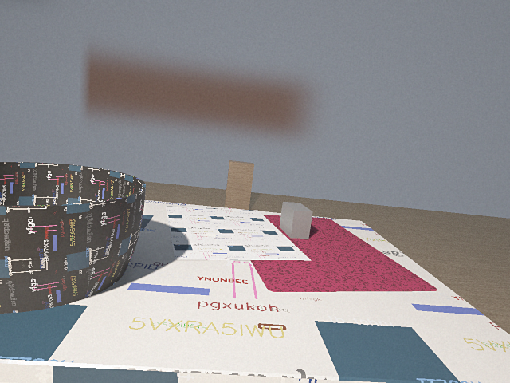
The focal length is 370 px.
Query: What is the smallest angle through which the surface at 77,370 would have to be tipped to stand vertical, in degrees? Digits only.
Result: 2
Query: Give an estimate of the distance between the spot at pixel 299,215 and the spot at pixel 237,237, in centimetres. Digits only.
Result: 12.0
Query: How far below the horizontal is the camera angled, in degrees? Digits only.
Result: 11
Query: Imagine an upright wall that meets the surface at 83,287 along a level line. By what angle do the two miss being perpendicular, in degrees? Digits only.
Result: 72
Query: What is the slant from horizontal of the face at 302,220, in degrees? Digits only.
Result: 90
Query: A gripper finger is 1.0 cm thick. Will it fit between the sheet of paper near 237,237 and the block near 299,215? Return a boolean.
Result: false
